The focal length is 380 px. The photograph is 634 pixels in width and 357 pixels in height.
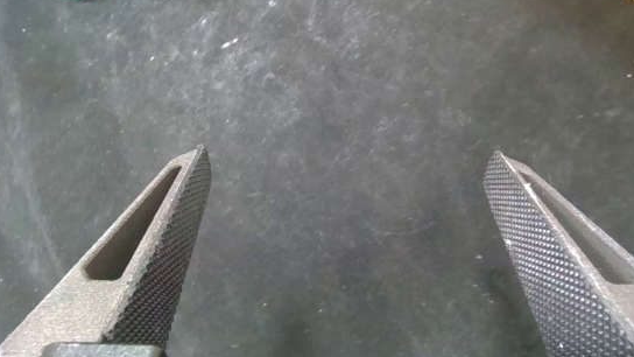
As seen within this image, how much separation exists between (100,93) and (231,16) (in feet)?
0.36

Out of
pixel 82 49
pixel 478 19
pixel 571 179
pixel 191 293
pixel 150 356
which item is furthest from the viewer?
pixel 82 49

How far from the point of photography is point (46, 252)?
24.6 centimetres

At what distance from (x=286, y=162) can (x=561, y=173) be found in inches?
5.27

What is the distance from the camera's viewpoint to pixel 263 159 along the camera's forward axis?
21.7cm

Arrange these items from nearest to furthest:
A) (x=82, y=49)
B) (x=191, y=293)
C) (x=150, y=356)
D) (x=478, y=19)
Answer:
(x=150, y=356), (x=478, y=19), (x=191, y=293), (x=82, y=49)

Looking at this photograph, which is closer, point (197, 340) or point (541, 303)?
point (541, 303)

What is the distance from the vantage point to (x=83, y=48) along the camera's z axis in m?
0.28

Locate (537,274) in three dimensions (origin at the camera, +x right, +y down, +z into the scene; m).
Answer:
(0.060, 0.026, 0.101)

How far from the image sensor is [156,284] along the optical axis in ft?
0.30

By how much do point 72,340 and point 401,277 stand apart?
140 millimetres

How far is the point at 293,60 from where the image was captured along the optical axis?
22.4 centimetres

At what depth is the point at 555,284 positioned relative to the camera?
0.306 ft

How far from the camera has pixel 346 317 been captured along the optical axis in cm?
18.4

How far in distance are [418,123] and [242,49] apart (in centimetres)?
12.0

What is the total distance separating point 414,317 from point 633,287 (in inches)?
4.13

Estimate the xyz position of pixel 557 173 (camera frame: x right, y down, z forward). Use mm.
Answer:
(107, -2, 166)

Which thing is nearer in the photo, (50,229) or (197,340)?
(197,340)

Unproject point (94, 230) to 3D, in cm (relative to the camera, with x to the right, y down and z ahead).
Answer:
(-14.0, 3.3, 23.8)

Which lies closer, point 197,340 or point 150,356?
point 150,356

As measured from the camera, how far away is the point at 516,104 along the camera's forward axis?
17.8 cm

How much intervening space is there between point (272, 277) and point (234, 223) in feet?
0.12

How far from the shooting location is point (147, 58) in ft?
0.86
